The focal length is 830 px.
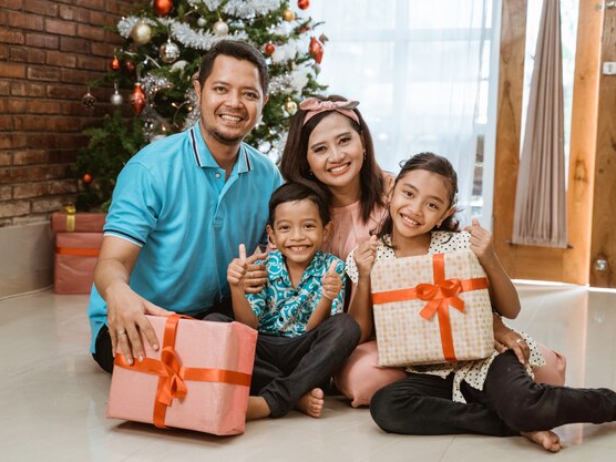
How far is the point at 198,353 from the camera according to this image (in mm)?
2001

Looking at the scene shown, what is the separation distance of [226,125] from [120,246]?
0.49 metres

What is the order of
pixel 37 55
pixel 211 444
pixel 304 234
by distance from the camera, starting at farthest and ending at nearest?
pixel 37 55, pixel 304 234, pixel 211 444

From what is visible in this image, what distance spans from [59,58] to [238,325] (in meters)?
2.67

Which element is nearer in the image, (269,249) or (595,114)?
(269,249)

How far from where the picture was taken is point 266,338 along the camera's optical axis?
2364mm

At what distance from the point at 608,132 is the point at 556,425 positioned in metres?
2.80

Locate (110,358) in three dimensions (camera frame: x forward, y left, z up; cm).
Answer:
(253, 60, -39)

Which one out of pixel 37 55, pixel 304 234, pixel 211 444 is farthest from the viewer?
pixel 37 55

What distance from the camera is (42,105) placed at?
13.5ft

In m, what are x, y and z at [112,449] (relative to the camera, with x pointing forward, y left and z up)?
(1.99, 0.47, -0.52)

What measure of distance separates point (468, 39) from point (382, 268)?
9.23ft

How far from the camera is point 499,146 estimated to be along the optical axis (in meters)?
4.68

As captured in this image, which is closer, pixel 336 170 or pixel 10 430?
pixel 10 430

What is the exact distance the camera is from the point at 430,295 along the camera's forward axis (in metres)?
2.15

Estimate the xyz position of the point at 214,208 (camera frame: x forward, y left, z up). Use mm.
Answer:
(2523, 284, 67)

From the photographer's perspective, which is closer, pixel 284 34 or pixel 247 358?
pixel 247 358

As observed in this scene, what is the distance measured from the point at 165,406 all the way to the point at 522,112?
321 cm

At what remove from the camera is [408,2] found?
187 inches

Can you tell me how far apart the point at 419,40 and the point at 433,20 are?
0.13 meters

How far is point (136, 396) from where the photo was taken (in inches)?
81.0

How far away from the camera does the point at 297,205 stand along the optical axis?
7.93 feet

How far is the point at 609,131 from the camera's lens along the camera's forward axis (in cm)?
444
